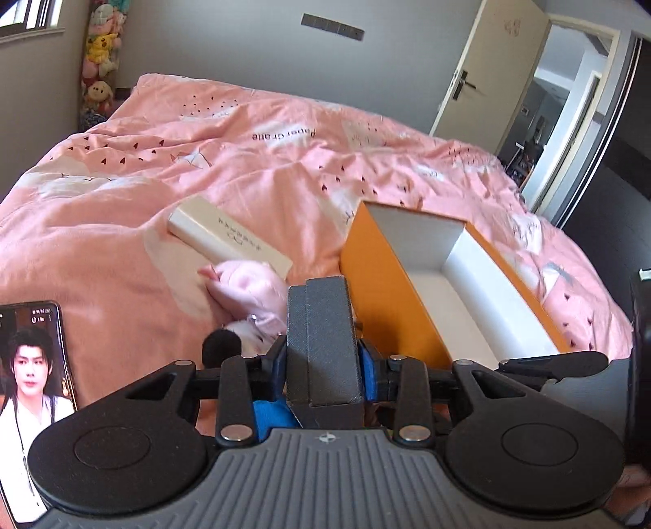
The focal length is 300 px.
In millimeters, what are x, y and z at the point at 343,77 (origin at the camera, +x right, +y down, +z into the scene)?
(126, -1357, 1814)

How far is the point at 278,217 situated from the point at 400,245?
20.6cm

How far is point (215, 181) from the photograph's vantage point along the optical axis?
474mm

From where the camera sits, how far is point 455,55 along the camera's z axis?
173.7cm

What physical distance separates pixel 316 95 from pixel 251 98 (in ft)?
3.482

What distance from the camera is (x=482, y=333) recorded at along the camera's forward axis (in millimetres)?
450

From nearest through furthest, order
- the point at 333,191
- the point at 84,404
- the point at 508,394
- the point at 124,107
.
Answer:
the point at 508,394, the point at 84,404, the point at 333,191, the point at 124,107

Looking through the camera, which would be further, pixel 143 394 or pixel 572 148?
pixel 572 148

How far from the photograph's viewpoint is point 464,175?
3.483 ft

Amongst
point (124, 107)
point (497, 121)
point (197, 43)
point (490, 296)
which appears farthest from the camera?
point (497, 121)

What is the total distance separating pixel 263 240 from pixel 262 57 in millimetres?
1851

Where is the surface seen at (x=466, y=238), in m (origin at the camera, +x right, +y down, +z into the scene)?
(0.253, -0.059, 0.502)

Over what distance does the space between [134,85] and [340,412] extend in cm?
229.8

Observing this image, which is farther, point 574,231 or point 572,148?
point 572,148

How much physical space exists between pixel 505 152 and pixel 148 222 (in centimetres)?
514.9

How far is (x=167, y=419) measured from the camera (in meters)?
0.059

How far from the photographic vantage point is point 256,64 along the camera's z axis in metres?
1.641

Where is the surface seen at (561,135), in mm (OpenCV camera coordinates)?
(2648, -1521, 2379)

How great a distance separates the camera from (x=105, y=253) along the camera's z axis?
0.207m

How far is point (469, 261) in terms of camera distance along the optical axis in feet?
1.625

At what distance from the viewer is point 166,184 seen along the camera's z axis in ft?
1.503

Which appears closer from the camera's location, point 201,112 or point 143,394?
point 143,394

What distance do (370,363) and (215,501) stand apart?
0.083m
